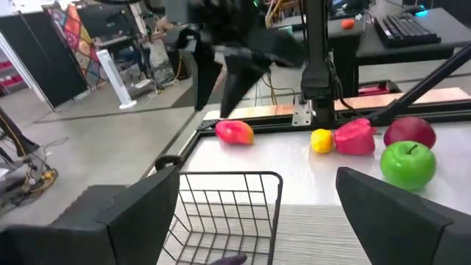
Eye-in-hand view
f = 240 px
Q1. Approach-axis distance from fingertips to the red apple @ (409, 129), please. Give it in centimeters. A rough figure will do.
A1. I'd say 32cm.

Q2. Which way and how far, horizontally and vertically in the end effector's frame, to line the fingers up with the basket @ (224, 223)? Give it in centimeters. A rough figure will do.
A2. Move 4cm left and 25cm down.

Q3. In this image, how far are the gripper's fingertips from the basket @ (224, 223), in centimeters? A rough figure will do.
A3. 37cm.

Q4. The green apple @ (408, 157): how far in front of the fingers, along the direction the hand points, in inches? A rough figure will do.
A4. 10in forward.

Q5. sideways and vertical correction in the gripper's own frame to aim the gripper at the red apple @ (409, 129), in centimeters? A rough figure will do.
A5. You'd move 31cm right and 8cm down.

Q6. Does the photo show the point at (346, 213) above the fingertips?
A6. No.

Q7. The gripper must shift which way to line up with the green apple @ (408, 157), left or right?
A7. Going by the photo, right.

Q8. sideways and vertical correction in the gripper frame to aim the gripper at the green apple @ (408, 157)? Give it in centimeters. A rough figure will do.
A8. It's 27cm right and 11cm down.

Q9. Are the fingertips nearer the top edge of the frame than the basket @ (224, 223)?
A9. Yes.

